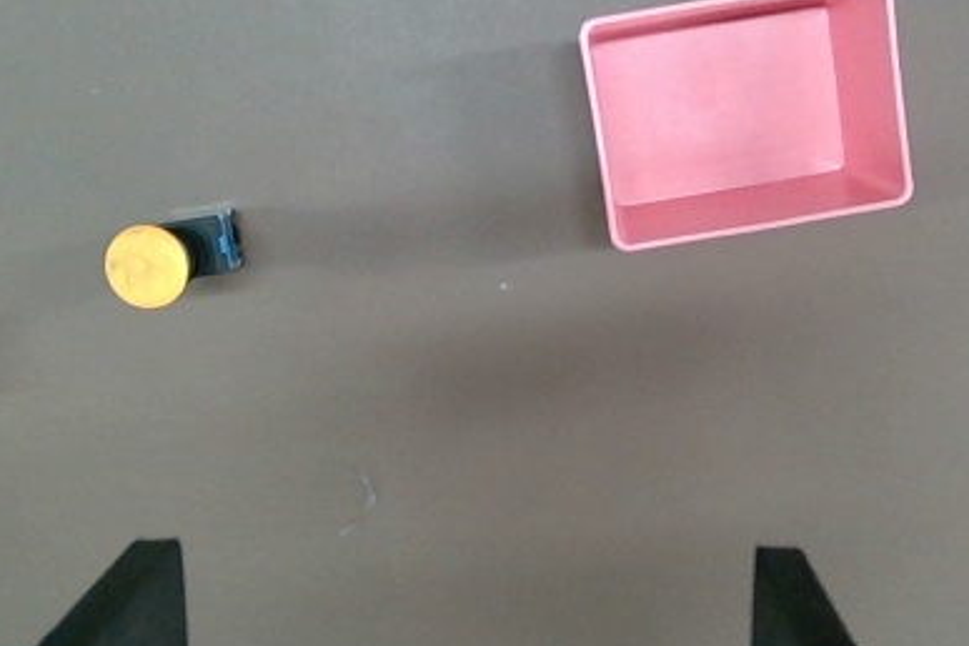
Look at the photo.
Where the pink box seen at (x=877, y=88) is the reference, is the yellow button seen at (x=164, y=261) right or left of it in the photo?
left
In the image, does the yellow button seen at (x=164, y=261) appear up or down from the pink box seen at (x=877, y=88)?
down
